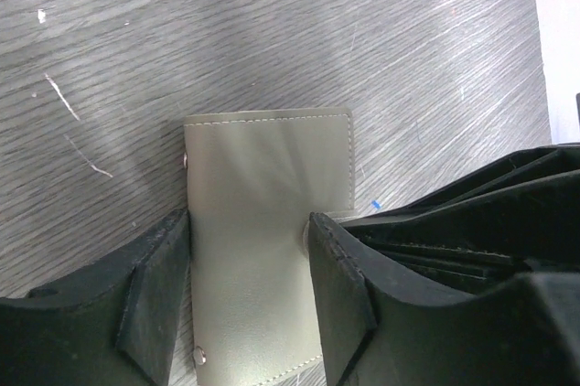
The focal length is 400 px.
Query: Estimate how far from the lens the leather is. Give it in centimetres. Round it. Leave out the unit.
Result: 15
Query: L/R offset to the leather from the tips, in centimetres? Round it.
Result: right by 1
